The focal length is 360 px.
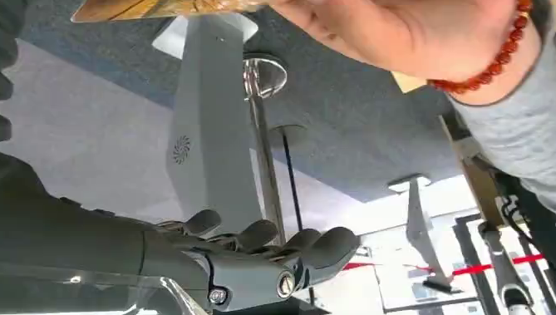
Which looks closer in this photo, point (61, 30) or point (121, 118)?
point (61, 30)

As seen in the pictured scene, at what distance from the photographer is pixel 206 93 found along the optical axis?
102.0 centimetres

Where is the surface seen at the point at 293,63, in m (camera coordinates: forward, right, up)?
(1.424, 0.059, 0.371)

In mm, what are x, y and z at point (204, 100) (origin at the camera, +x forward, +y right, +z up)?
(1010, -212, 163)

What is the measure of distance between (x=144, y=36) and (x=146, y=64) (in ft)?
0.476

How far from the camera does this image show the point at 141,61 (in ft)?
4.230

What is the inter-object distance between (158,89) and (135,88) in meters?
0.089

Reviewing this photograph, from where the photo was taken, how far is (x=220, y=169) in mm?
1003

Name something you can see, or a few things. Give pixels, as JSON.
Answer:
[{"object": "red bead bracelet", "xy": [495, 68]}]

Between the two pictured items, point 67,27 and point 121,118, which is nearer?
point 67,27

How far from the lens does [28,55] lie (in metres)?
1.163

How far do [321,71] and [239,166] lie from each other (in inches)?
26.06

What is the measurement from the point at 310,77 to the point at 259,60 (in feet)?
0.888

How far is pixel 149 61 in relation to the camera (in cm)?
129.0

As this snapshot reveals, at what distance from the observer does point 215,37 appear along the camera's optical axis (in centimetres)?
109.0

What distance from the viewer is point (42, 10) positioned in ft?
3.343

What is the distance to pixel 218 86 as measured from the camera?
1.058 meters
